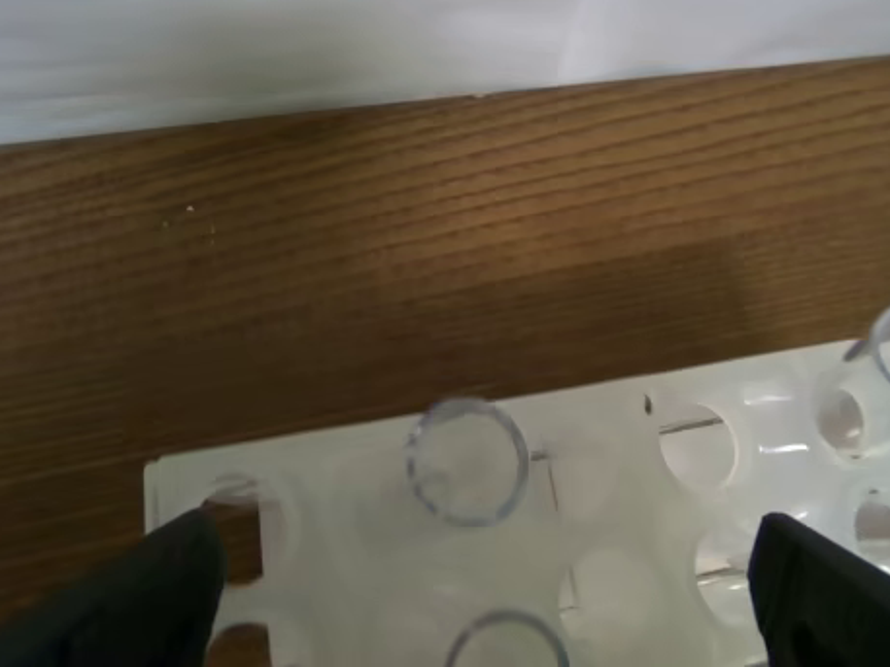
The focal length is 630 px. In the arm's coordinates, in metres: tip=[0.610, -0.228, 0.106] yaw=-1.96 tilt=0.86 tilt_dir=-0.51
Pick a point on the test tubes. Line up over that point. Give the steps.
Test tubes: pixel (465, 459)
Going straight down, the gripper lands at: (476, 554)
Offset right in the image: about -0.003 m
Offset up in the image: about 0.016 m
Image right, in the arm's axes = (cos(yaw), sin(yaw)) = (cos(-1.96), sin(-1.96)) = (-0.379, -0.925)
Image up, in the arm's axes = (-sin(yaw), cos(yaw)) = (0.925, -0.379)
Move = offset right * image right + offset up * image up = -0.003 * (-0.379, -0.925) + 0.016 * (0.925, -0.379) = (0.016, -0.003) m
Goal = tip + move = (0.610, -0.228) + (0.016, -0.003) = (0.626, -0.231) m
Distance to move = sqrt(0.016^2 + (-0.003)^2) = 0.016 m
Lined up to begin with (within 0.02 m)? 0.016 < 0.02, so yes
